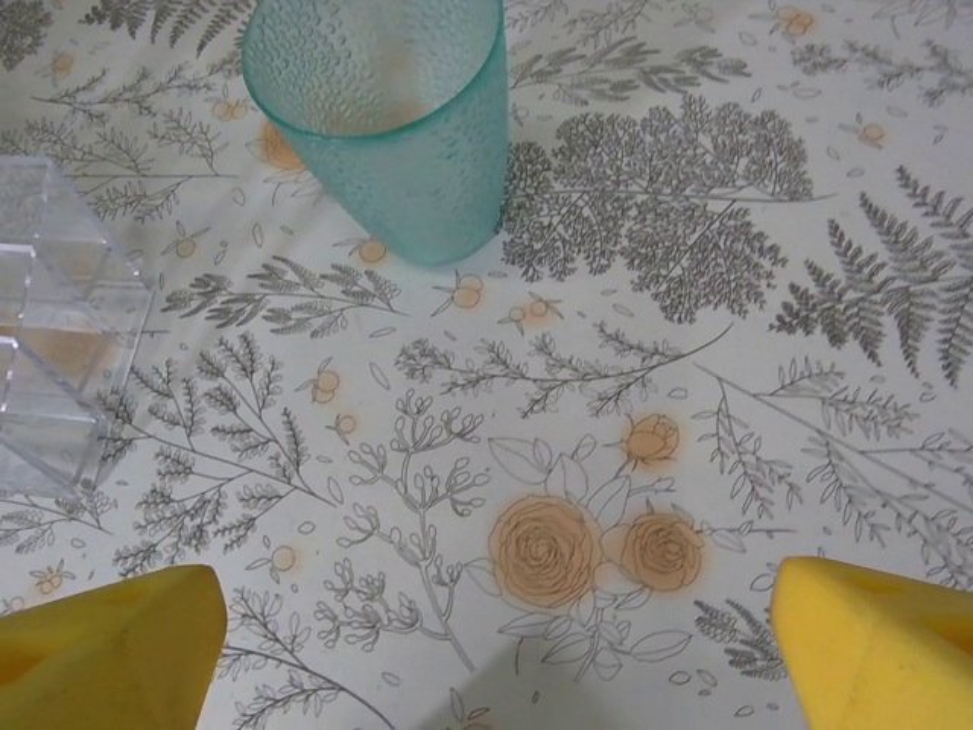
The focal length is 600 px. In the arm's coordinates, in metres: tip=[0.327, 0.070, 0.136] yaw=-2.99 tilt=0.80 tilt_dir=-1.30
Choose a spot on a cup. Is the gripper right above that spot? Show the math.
Cup: pixel (383, 92)
Where the gripper would land: (539, 586)
Gap right in the picture ≈ -0.048 m
Gap up in the picture ≈ 0.179 m
Picture right, in the arm's axes = (cos(yaw), sin(yaw)) = (cos(-2.99), sin(-2.99)) = (-0.989, -0.151)
Picture up, in the arm's axes = (-sin(yaw), cos(yaw)) = (0.151, -0.989)
Move = gap right * picture right + gap up * picture up = -0.048 * (-0.989, -0.151) + 0.179 * (0.151, -0.989) = (0.075, -0.170) m
Target = tip + move = (0.327, 0.070) + (0.075, -0.170) = (0.402, -0.100) m
Length of the move = sqrt(0.075^2 + (-0.170)^2) = 0.186 m
Lined up (within 0.02 m)? 0.186 >= 0.02, so no
